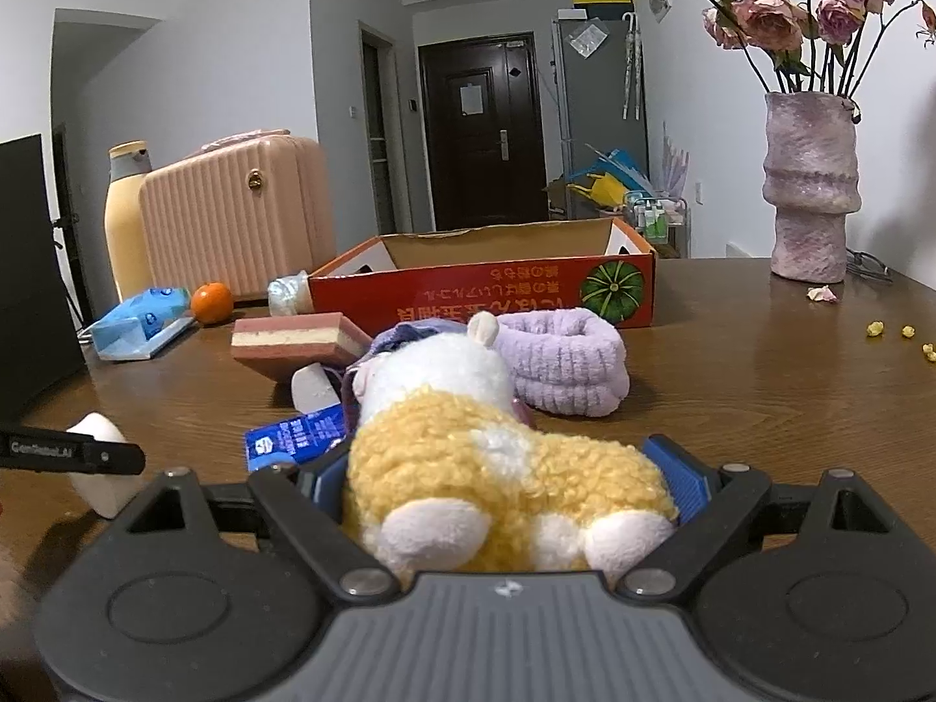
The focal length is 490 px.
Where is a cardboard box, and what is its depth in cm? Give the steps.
Location: (597, 266)
Endpoints: (309, 281), (654, 271)
Apparent span = √((654 − 309)² + (281 − 271)²) = 345 px
Real span ≈ 32.2 cm
Distance from the camera = focal length × real span / apparent span = 490 × 32.2 / 345 = 45.7 cm
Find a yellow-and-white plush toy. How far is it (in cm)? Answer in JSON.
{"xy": [449, 483], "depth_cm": 9.3}
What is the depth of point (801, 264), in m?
0.527
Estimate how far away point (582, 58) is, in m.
2.717
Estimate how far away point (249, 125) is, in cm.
258.4
